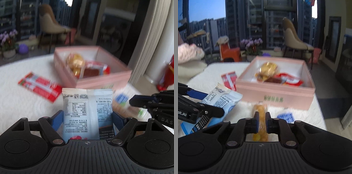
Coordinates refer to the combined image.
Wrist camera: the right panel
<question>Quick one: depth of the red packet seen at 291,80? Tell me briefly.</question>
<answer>That's 32 cm.</answer>
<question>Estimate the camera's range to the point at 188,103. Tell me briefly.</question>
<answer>Roughly 10 cm from the viewpoint.</answer>
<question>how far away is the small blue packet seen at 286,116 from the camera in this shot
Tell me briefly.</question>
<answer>23 cm, roughly.</answer>
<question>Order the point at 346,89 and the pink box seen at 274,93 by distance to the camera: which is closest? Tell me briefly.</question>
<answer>The pink box seen at 274,93 is closer to the camera.</answer>
